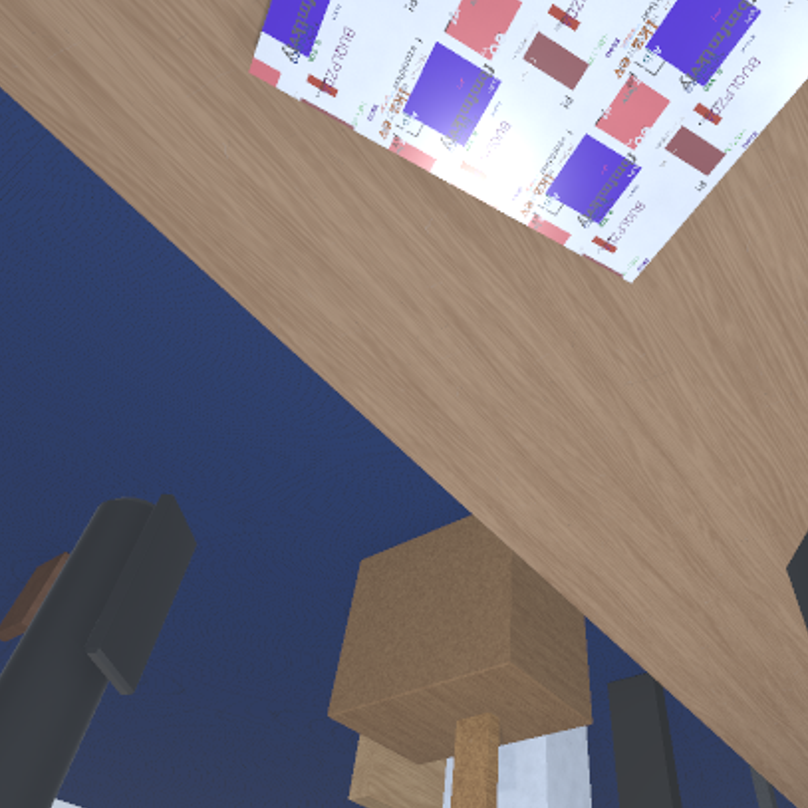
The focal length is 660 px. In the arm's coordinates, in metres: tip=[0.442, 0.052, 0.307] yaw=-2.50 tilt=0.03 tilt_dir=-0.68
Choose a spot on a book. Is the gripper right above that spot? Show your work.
Book: pixel (542, 48)
Spot straight below the gripper: (512, 45)
Gap right in the image ≈ 0.014 m
Gap up in the image ≈ -0.001 m
Image right, in the arm's axes = (cos(yaw), sin(yaw)) = (cos(-2.50), sin(-2.50)) = (-0.801, -0.598)
Image up, in the arm's axes = (-sin(yaw), cos(yaw)) = (0.598, -0.801)
Move = gap right × image right + gap up × image up = 0.014 × (-0.801, -0.598) + (-0.001) × (0.598, -0.801) = (-0.012, -0.008) m
New position = tip + move = (0.442, 0.052) + (-0.012, -0.008) = (0.430, 0.044) m
Distance to move = √((-0.012)² + (-0.008)²) = 0.014 m
Lined up (within 0.02 m)? 0.014 < 0.02, so yes
